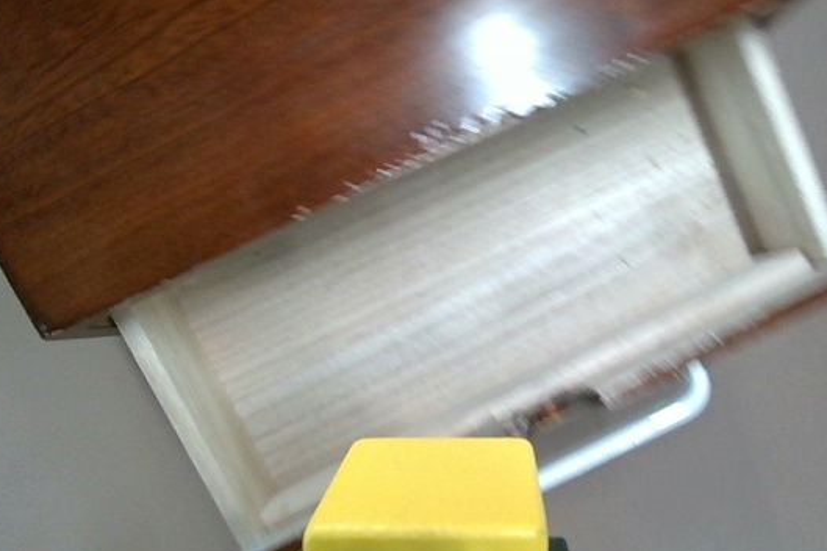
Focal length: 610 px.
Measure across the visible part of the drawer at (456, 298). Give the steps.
Actual size ≈ 32.2 cm
Edge pixels: (176, 429), (801, 138)
Size in pixels = sqrt((801 - 176)^2 + (429 - 138)^2) = 689 px
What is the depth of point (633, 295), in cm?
33.3
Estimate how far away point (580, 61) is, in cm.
23.5
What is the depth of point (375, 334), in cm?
32.6
